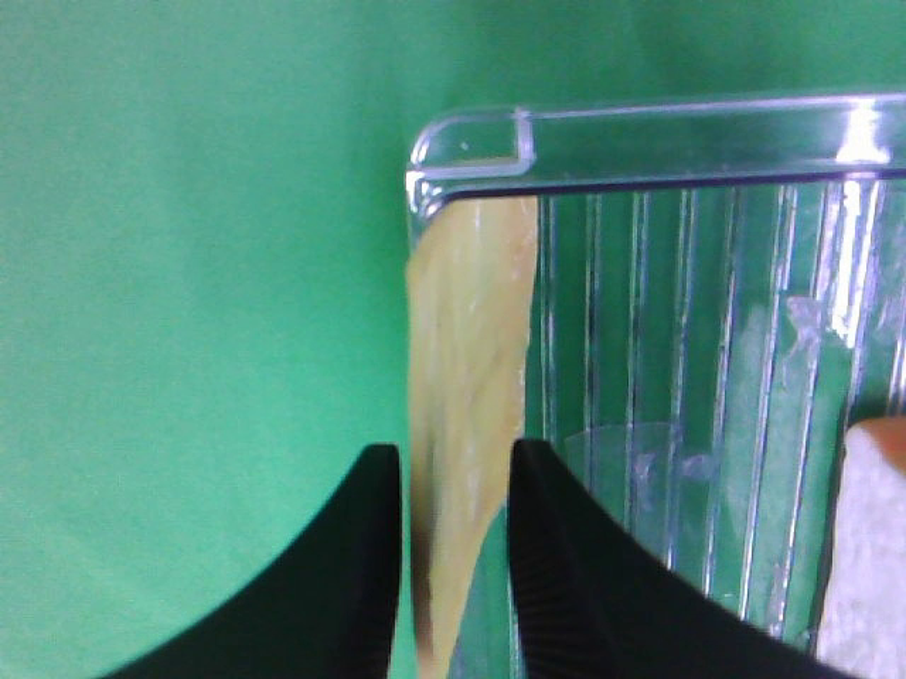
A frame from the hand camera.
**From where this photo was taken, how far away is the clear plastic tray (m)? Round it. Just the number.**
0.17

